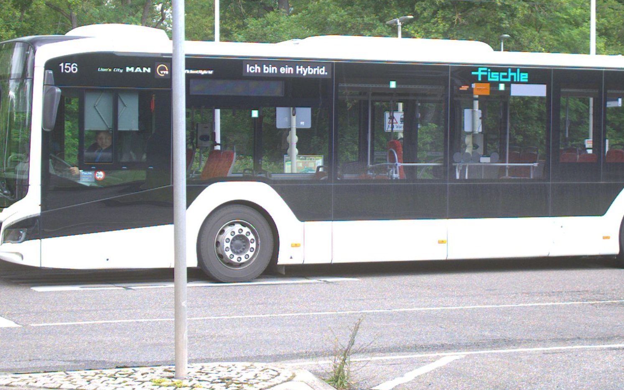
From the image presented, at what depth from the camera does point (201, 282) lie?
17.3 metres

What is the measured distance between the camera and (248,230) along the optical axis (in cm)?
1705

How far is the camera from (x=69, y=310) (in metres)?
14.0

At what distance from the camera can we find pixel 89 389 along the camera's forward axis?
27.8ft

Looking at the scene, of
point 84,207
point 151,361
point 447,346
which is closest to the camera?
point 151,361

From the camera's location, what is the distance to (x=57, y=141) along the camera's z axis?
16.1 meters

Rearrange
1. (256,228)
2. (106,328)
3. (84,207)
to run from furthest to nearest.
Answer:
1. (256,228)
2. (84,207)
3. (106,328)

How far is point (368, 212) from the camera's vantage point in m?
17.7

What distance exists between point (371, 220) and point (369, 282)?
770 millimetres

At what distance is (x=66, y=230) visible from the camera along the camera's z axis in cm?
1626

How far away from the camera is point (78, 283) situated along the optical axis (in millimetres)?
16997

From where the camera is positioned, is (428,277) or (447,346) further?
(428,277)

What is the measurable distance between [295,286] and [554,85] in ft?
15.1

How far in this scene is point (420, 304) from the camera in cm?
1491

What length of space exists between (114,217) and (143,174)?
2.92 feet

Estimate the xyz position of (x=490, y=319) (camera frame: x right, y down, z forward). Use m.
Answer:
(1.69, 1.17, 13.63)

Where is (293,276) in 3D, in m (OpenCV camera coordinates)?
(-0.23, 1.02, 17.98)

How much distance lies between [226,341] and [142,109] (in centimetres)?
524

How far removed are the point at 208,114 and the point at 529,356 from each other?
852 centimetres

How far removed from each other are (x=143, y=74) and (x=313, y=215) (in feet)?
8.91

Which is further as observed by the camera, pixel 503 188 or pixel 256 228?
pixel 503 188

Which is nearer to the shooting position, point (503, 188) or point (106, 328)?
point (106, 328)

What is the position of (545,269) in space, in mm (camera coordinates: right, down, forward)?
(3156, 1006, 19416)
